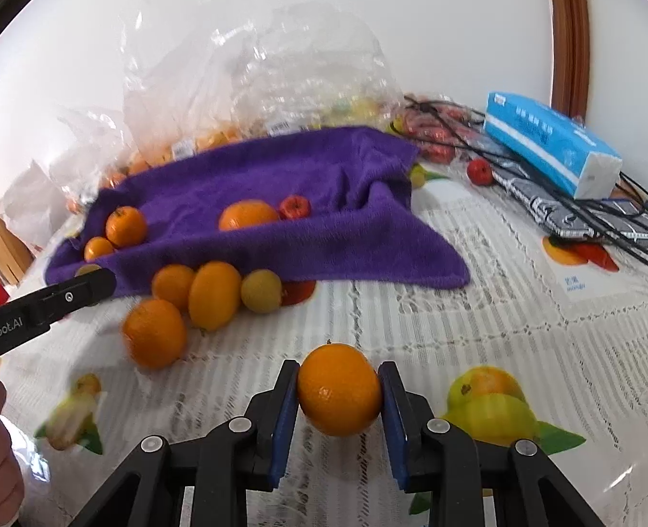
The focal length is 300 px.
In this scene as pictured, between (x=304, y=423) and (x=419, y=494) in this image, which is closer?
(x=419, y=494)

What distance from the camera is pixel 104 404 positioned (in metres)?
0.13

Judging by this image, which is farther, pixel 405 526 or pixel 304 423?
pixel 304 423

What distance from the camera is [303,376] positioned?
10.2cm

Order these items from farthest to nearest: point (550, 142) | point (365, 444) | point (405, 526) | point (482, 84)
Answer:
point (482, 84), point (550, 142), point (365, 444), point (405, 526)

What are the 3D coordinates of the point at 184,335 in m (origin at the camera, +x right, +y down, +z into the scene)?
(-0.081, 0.040, 0.153)

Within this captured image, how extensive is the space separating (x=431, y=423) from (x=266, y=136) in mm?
337

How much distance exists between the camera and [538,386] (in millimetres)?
106

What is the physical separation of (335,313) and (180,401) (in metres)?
0.10

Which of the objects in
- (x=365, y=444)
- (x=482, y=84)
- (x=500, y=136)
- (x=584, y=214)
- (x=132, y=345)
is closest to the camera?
(x=365, y=444)

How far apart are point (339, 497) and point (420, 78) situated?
546 millimetres

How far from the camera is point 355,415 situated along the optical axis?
9.1cm

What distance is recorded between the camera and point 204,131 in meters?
0.38

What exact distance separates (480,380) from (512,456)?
6.8 centimetres

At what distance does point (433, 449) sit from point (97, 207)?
1.326ft

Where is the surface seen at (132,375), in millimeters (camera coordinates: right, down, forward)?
(-121, 66, 147)

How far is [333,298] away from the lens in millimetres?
172

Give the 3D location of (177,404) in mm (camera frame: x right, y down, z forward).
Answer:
(-79, 72, 130)

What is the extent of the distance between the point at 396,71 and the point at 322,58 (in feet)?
0.73

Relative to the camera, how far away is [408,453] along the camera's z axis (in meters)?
0.06

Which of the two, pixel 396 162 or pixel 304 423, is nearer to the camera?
pixel 304 423

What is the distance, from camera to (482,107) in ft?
1.40

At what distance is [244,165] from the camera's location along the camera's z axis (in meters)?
0.34
